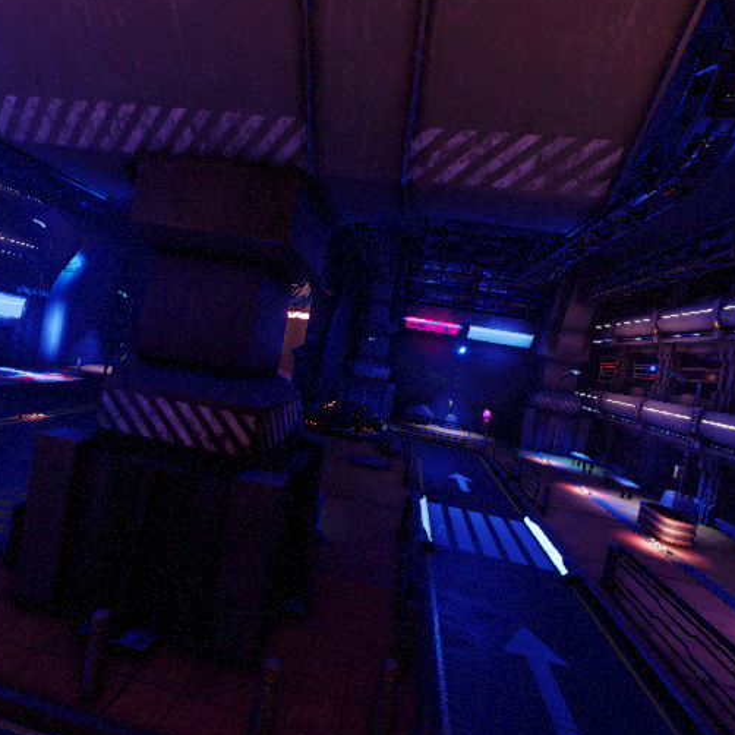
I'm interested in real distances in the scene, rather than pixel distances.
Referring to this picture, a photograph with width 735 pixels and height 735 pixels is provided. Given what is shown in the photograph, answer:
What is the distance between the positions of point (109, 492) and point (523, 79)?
8.19 m

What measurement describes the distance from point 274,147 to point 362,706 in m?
8.11

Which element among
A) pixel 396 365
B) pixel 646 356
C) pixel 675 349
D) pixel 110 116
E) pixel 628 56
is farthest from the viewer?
pixel 396 365

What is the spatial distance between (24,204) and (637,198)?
4214 centimetres

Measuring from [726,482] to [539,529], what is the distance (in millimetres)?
9858

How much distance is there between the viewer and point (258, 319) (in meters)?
7.88

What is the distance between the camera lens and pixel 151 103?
6.71 m

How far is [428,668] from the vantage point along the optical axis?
8021 millimetres

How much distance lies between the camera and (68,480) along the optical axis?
695 centimetres

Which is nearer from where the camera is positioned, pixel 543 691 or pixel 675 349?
pixel 543 691

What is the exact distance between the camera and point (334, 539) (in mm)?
11873

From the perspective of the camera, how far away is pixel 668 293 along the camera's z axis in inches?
1074

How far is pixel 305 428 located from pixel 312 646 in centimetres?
1931

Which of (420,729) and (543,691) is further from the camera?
(543,691)

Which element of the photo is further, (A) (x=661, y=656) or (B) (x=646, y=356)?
(B) (x=646, y=356)

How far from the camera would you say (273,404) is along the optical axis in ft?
26.0

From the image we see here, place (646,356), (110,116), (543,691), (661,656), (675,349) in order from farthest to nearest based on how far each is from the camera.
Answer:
(646,356), (675,349), (661,656), (543,691), (110,116)

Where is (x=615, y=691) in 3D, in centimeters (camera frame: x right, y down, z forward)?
(417, 550, 851)

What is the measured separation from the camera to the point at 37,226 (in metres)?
36.2

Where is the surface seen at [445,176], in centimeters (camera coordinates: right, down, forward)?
(111, -278, 684)

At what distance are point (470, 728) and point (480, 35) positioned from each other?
9.13 meters

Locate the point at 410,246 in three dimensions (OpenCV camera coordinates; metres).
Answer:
(2.79, -8.20, 31.73)

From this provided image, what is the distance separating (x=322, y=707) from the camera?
252 inches
